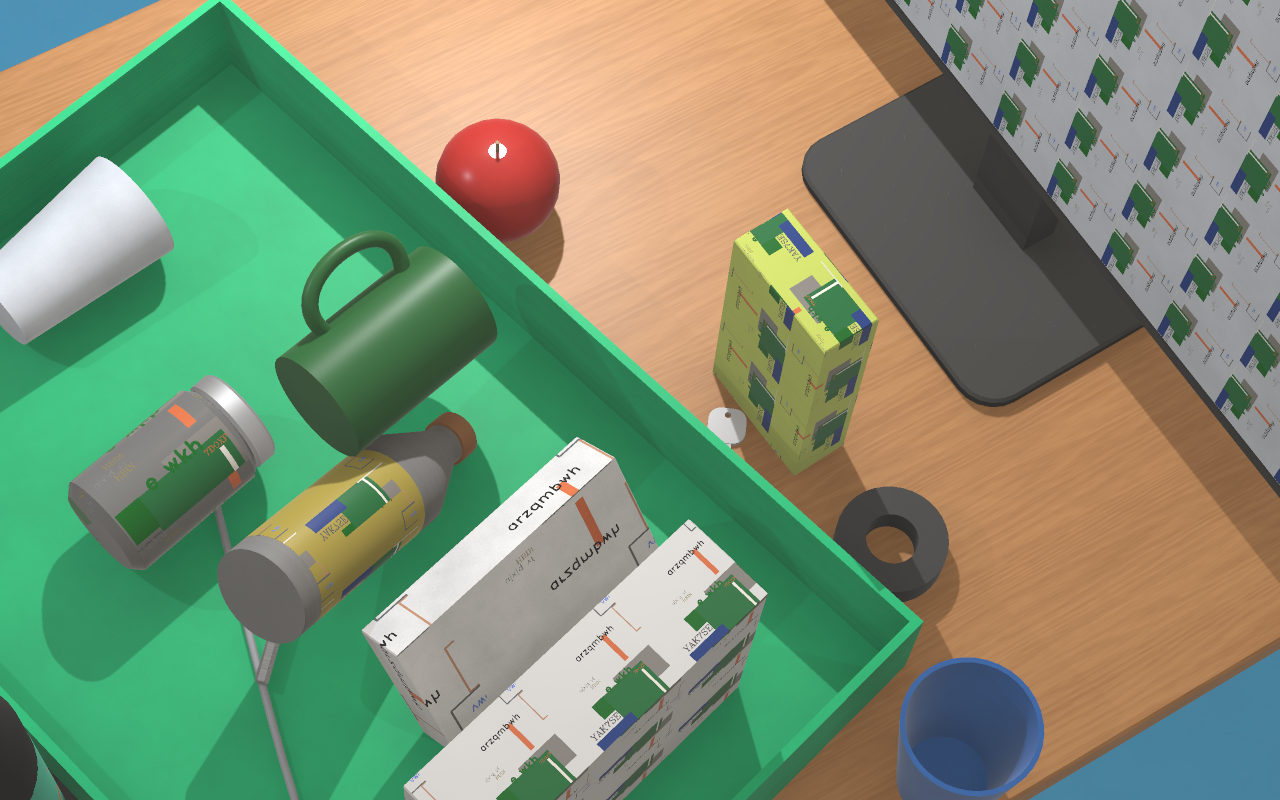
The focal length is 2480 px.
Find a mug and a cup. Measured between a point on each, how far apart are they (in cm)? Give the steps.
Mug: pixel (382, 342), depth ~ 141.8 cm
Cup: pixel (78, 250), depth ~ 150.1 cm
Difference in the image plane ~ 20.1 cm
Depth difference = 150.1 - 141.8 = 8.3 cm
Distance = sqrt(difference in the image plane**2 + depth difference**2) = sqrt(20.1**2 + 8.3**2) = 21.7 cm
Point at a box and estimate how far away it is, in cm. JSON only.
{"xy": [792, 341], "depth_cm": 141.1}
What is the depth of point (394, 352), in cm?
141.9
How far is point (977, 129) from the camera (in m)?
1.634
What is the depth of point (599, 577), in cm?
144.7
